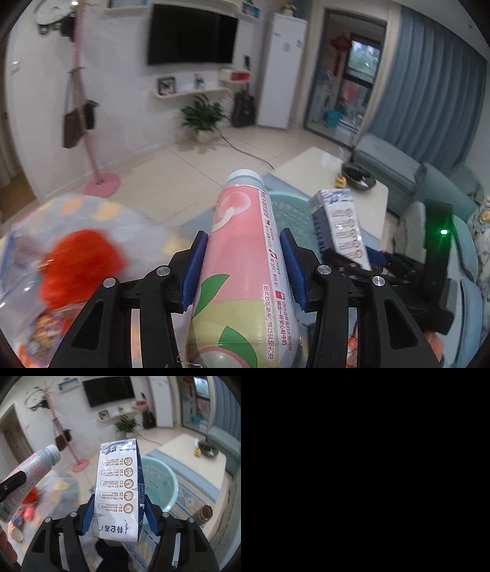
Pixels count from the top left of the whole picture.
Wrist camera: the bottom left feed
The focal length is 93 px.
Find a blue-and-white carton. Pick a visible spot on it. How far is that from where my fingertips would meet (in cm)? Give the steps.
Where the fingertips would meet: pixel (121, 499), depth ≈ 12.9 cm
Blue-and-white carton: pixel (119, 490), depth ≈ 9.0 cm
Ahead = object depth − fingertip depth = 9.0 − 12.9 = -3.9 cm
Right of the fingertips ≈ -0.2 cm
Down from the fingertips ≈ -2.0 cm
Total distance = √(ahead² + right² + down²) = √((-3.9)² + (-0.2)² + (-2.0)²) = 4.4 cm
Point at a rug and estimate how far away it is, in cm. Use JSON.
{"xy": [195, 481], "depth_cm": 47.4}
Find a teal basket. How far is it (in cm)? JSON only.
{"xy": [162, 484], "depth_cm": 33.9}
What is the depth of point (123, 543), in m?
0.372
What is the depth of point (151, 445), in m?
1.612
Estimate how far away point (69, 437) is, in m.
1.265
